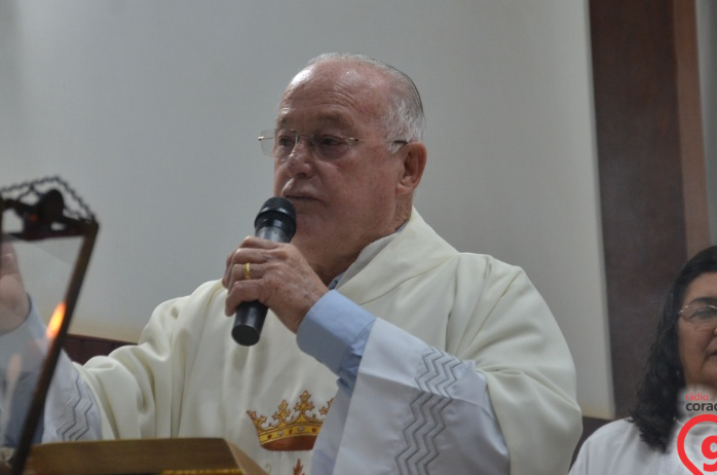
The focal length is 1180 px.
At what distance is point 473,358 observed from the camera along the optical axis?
2.51 metres

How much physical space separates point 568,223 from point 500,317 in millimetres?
2827

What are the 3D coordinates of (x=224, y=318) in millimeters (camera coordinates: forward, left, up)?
(2803, 319, -192)

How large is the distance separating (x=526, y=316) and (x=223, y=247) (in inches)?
64.6

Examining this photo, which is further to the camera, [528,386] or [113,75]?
[113,75]

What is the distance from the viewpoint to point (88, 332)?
10.9ft

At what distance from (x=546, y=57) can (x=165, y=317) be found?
299 cm

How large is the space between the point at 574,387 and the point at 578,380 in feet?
8.90

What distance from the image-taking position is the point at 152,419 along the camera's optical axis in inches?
104

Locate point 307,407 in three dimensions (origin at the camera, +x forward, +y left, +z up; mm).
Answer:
(2568, 111, -370)

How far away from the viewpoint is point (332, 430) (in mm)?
2309

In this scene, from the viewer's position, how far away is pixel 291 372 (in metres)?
2.63

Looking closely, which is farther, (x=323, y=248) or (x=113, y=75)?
(x=113, y=75)

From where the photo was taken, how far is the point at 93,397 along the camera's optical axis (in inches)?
96.0

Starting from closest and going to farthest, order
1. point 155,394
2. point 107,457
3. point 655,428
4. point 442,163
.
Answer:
1. point 107,457
2. point 155,394
3. point 655,428
4. point 442,163

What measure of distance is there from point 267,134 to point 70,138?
0.73 m

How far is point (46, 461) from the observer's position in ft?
3.84

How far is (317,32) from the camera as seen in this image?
14.6 ft

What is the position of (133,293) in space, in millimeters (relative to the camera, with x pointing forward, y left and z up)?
(3566, 684, -170)

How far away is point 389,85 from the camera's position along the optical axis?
286cm

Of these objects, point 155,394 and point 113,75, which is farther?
point 113,75

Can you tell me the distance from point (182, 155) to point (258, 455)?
148cm

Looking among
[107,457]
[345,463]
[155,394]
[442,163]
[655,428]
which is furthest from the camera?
[442,163]
